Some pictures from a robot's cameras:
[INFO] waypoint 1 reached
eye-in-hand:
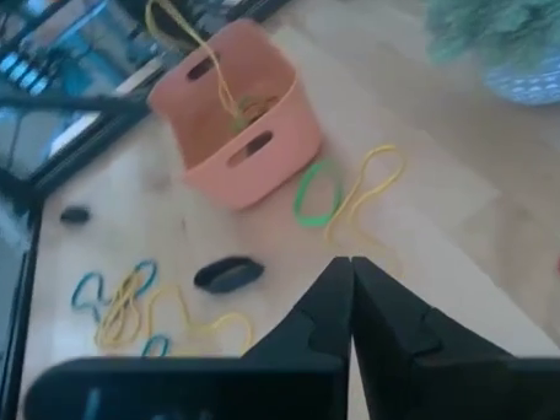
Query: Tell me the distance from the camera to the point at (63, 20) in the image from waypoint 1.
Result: 171 centimetres.
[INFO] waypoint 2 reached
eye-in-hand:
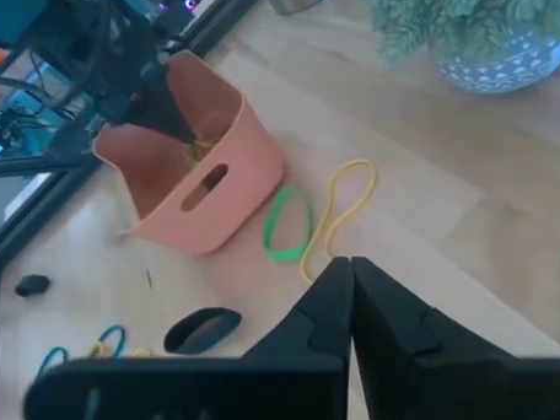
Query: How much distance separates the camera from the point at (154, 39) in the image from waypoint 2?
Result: 35 centimetres.
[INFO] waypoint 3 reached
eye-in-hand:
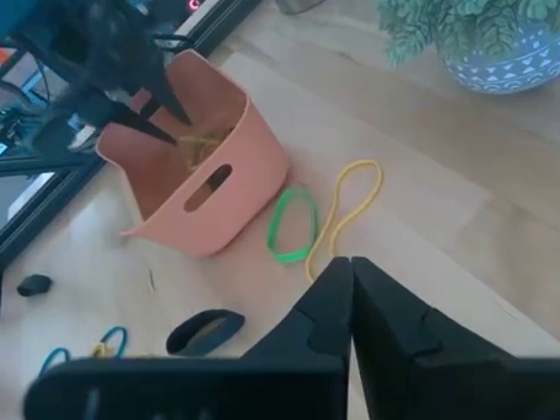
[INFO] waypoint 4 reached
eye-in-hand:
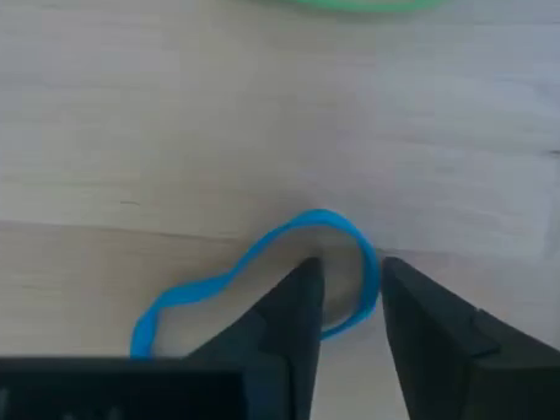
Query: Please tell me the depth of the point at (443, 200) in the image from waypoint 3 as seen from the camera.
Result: 25 centimetres.
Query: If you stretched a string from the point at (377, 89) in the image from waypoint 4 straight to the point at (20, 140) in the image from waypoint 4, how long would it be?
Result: 8 centimetres.
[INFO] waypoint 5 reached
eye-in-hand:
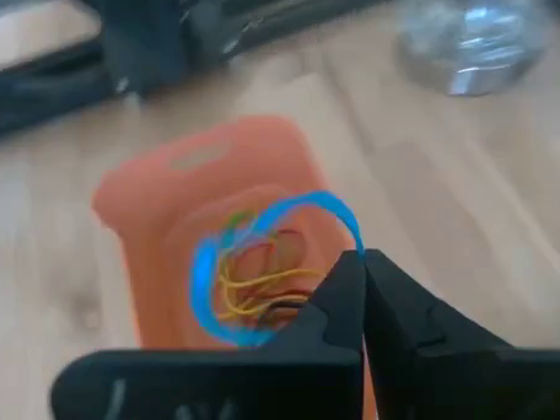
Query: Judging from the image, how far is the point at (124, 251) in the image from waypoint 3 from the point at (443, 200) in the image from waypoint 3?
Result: 34 centimetres.
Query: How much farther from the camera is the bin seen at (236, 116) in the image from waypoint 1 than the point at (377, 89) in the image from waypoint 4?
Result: 39 centimetres.
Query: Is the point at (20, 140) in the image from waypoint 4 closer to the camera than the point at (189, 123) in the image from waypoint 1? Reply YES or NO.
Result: YES.
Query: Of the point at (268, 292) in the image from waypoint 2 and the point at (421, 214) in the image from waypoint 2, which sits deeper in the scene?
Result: The point at (268, 292) in the image from waypoint 2.
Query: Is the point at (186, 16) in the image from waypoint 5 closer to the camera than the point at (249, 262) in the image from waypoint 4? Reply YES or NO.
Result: NO.
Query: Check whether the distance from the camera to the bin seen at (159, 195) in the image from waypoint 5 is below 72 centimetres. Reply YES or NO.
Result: YES.
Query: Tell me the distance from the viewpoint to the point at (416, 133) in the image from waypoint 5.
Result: 33 centimetres.
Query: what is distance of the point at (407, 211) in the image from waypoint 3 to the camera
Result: 26 centimetres.
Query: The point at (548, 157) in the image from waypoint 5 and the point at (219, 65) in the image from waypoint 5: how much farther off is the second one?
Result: 9 centimetres.
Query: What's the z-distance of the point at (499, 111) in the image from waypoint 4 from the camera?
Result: 9 centimetres.
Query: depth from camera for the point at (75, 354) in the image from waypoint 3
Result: 40 centimetres.
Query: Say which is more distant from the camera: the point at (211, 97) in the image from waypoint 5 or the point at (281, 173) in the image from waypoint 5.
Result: The point at (211, 97) in the image from waypoint 5.
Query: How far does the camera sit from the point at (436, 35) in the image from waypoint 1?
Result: 26 centimetres.
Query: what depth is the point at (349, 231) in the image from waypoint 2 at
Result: 28 centimetres.
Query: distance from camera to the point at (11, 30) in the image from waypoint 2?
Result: 27 centimetres.
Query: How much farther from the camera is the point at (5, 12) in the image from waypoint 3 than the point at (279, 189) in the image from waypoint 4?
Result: 15 centimetres.
